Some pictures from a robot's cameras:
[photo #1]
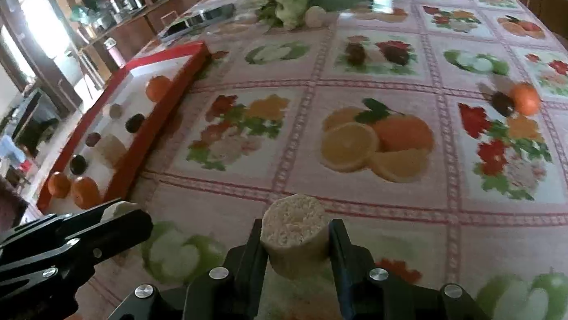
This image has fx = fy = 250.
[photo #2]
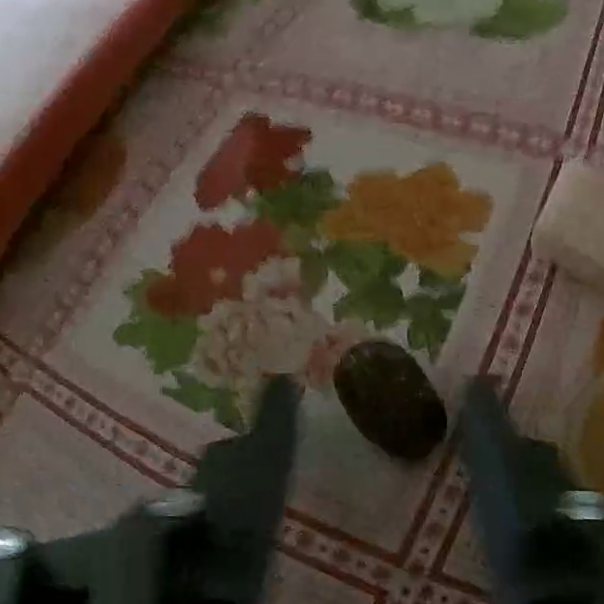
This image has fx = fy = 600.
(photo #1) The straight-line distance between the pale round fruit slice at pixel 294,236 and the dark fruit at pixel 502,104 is 8.3 in.
